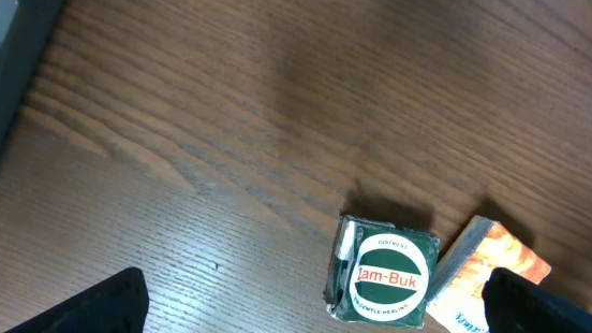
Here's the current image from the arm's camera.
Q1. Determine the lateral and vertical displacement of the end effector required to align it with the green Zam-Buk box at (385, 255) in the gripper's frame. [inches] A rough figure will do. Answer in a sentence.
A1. The in-plane displacement from the gripper axis to the green Zam-Buk box at (385, 255) amounts to 2 in right and 3 in down.

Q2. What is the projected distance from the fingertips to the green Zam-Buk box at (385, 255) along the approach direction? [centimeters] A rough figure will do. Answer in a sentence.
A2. Counting only the direction the gripper points, the green Zam-Buk box at (385, 255) is ahead of the jaw tips by 10 cm.

